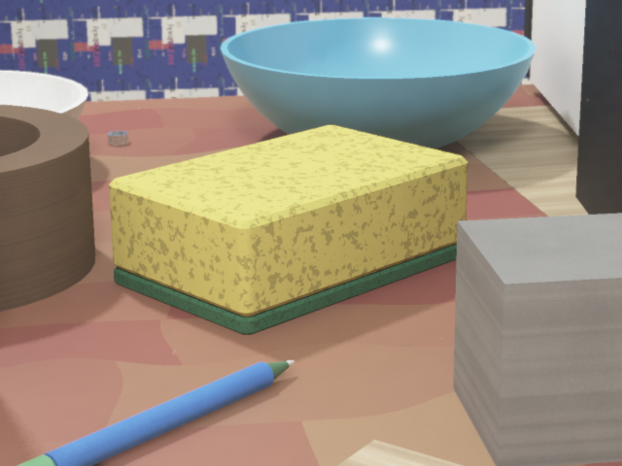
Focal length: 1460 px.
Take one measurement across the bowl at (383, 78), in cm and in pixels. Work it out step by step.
True size ~ 13.1 cm
Opposite edges: (227, 63), (514, 92)
Size in the image = sqrt((514 - 227)**2 + (92 - 63)**2) = 288 px
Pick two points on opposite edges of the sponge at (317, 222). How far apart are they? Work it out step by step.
True size ~ 13.0 cm
Opposite edges: (114, 273), (466, 185)
Size in the image = sqrt((466 - 114)**2 + (273 - 185)**2) = 363 px
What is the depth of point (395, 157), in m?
0.53
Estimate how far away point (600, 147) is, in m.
0.57
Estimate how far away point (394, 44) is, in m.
0.76
